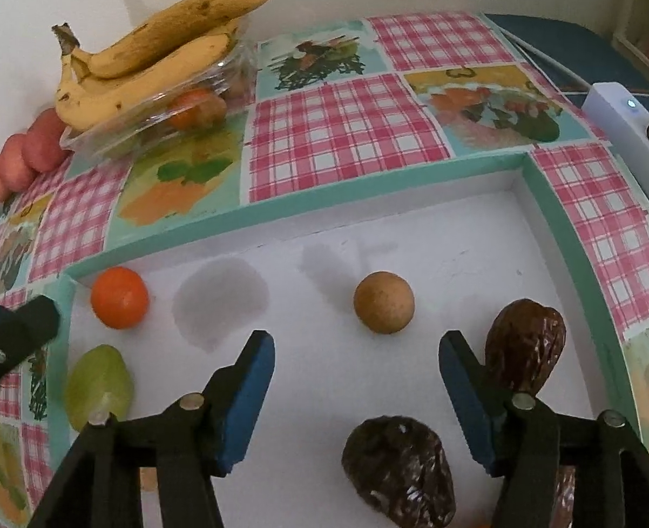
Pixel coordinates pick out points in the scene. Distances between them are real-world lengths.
Prompt: Please estimate how far the point at <454, 101> lies from the point at <435, 64>.
Response: 0.066 metres

Prompt: Range to the point at <480, 258>?
Response: 0.151 metres

Prompt: How far away from the viewer does the point at <276, 264> sit?
Response: 0.173 metres

Prompt: Need the farther of the point at <131, 373> and the point at <415, 114> from the camera.
Response: The point at <415, 114>

Prompt: Between the point at <99, 293> and the point at <454, 101>, which is nearer the lens?
Response: The point at <99, 293>

Prompt: How far would I have to move to get from the point at <276, 264> to the point at <99, 293> in a straight line?
Response: 0.105 metres

Prompt: What is the direct line distance between the point at <131, 373> and the point at <480, 258>?
Response: 0.202 metres

